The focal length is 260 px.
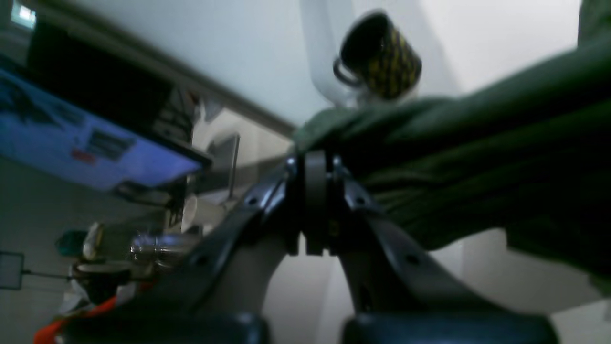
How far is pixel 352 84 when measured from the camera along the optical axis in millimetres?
415

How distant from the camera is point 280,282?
1.635ft

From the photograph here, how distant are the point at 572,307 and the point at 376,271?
0.850 ft

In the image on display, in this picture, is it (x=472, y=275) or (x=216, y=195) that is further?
(x=216, y=195)

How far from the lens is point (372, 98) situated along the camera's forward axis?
1.381 feet

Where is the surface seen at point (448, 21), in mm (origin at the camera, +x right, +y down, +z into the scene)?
(199, -221, 372)

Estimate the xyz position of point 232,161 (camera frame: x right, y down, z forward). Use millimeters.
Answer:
(-239, -41, 797)

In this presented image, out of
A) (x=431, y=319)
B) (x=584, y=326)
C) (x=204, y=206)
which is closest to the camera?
(x=431, y=319)

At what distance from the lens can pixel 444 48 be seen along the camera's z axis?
0.367 m

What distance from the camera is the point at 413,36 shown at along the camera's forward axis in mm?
416

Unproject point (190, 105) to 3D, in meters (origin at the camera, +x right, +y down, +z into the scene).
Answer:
(-0.604, -0.348, 1.299)

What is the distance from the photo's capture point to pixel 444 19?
1.243ft

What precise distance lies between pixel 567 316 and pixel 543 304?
0.054ft

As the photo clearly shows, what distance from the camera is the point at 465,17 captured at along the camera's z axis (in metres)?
0.354

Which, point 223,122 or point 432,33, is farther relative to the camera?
point 223,122

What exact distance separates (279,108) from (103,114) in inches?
12.03

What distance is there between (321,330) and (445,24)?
0.493m

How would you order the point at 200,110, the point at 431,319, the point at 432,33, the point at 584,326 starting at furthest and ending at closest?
the point at 200,110 → the point at 432,33 → the point at 584,326 → the point at 431,319

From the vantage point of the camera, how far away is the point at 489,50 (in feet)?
1.046

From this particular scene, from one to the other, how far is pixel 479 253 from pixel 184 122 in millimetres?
1343

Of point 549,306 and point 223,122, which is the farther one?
point 223,122

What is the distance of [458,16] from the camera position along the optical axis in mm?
362

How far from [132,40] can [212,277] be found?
0.835 ft
